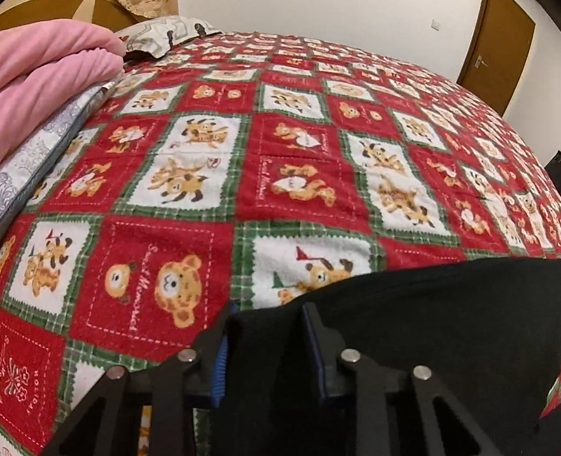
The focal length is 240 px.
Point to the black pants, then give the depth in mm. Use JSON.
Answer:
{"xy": [434, 327], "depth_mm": 111}

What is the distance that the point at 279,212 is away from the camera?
0.161 m

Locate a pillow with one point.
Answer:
[165,33]

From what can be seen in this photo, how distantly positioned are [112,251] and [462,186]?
357 millimetres

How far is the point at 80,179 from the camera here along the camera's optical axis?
0.561 feet

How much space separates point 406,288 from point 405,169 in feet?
0.514

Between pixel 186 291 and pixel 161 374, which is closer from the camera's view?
pixel 161 374

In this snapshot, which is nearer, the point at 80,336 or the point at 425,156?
the point at 80,336

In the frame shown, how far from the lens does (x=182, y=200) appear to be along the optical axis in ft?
0.531

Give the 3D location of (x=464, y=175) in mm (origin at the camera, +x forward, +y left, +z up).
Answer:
(256, -251, 77)

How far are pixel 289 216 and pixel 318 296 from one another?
2.48 inches

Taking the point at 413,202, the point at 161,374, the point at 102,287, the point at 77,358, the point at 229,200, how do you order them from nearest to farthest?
the point at 161,374
the point at 77,358
the point at 102,287
the point at 229,200
the point at 413,202

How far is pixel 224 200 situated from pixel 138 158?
10.9 cm

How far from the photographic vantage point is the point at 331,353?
0.244 feet

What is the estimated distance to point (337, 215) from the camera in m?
0.168

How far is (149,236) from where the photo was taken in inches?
5.45

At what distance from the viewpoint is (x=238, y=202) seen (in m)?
0.164

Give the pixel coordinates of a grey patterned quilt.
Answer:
[18,175]

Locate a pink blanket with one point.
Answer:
(25, 81)

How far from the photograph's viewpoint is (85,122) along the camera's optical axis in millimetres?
243

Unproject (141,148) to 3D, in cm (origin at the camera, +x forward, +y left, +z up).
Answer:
(20.3, 13.6, 8.2)

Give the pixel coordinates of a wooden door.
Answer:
[500, 41]
